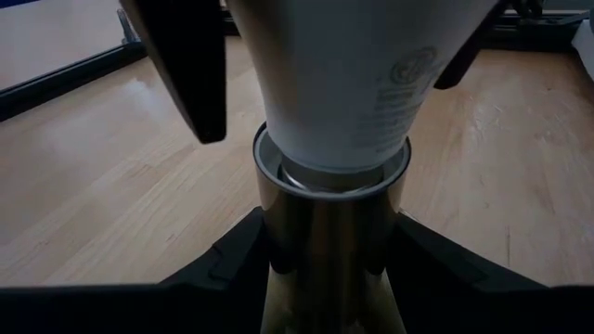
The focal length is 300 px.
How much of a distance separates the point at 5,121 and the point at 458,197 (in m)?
0.385

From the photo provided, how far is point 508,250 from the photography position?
5.22 inches

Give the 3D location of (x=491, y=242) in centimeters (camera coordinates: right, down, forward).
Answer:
(8.8, 3.4, 13.7)

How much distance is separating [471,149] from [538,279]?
8.9 centimetres

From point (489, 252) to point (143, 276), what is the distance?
15.6 cm

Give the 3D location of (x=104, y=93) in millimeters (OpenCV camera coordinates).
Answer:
(-203, -79, 310)

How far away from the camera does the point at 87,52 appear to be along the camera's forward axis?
41.0 cm

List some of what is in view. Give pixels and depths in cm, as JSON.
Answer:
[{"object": "metal socket collar", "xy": [332, 176], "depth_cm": 6.7}]

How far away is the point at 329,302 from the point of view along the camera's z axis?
94 mm

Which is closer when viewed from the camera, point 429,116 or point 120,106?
point 429,116

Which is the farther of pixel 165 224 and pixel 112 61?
pixel 112 61

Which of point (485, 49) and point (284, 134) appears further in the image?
point (485, 49)

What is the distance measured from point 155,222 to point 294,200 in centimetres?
12.1

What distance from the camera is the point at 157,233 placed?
0.155m

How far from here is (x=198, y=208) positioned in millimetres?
167

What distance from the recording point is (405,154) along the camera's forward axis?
0.073 m

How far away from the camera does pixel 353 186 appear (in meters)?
0.068

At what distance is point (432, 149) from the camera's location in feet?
0.631
